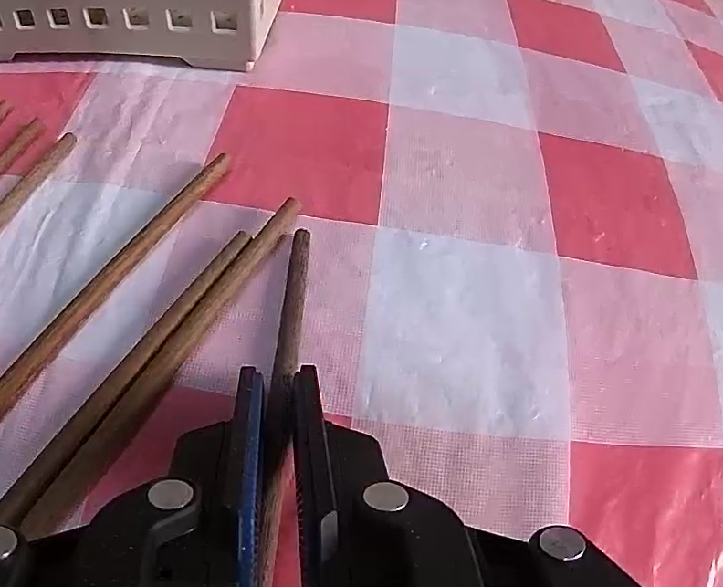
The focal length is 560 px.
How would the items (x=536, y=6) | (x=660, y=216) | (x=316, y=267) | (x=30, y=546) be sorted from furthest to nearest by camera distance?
(x=536, y=6)
(x=660, y=216)
(x=316, y=267)
(x=30, y=546)

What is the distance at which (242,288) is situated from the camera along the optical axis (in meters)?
0.147

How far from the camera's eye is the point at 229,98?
188mm

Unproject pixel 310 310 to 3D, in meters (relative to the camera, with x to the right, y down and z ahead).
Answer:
(-0.013, 0.005, 0.147)

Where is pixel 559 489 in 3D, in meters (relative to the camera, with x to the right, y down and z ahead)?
(0.050, 0.048, 0.128)

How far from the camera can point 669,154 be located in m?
0.201

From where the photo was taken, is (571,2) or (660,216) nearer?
(660,216)

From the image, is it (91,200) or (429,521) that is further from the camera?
(91,200)

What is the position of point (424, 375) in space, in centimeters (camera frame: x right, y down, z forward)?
(1.6, 2.1, 14.1)

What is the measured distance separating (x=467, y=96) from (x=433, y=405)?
0.123m

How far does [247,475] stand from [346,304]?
0.225ft

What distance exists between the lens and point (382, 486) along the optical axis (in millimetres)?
85

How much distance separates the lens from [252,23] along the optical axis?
177mm

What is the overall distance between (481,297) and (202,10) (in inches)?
5.22

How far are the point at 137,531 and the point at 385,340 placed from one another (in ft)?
0.282

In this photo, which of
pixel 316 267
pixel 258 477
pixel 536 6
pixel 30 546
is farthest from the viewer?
pixel 536 6

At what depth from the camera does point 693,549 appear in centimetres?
12.1

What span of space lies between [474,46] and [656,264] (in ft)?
0.395

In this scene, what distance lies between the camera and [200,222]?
15.7 centimetres

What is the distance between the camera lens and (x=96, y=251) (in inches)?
5.80

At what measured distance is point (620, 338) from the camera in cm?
15.3

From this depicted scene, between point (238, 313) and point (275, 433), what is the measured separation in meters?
0.036
